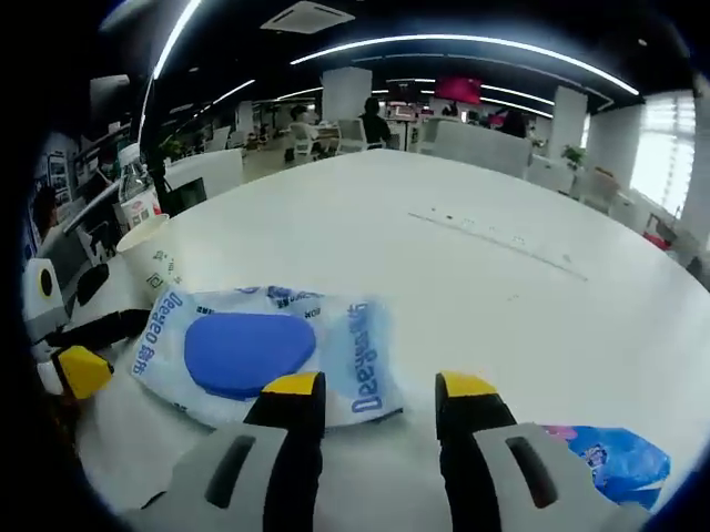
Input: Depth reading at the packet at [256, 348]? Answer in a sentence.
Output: The distance from the camera to the packet at [256, 348] is 0.137 m.
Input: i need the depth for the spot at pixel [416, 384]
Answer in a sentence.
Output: Seen from the camera, the spot at pixel [416, 384] lies at a depth of 0.141 m.
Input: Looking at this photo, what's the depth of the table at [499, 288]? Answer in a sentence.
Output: From the look of it, the table at [499, 288] is 0.218 m from the camera.
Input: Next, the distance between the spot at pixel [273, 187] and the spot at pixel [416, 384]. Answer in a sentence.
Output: distance from the spot at pixel [273, 187] to the spot at pixel [416, 384] is roughly 0.506 m
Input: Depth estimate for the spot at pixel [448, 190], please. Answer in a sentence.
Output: The camera depth at the spot at pixel [448, 190] is 0.476 m.
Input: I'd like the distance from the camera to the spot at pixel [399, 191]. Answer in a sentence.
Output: From the lens, the spot at pixel [399, 191] is about 0.447 m away.
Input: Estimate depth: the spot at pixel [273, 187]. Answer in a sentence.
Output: From where the picture was taken, the spot at pixel [273, 187] is about 0.480 m away.
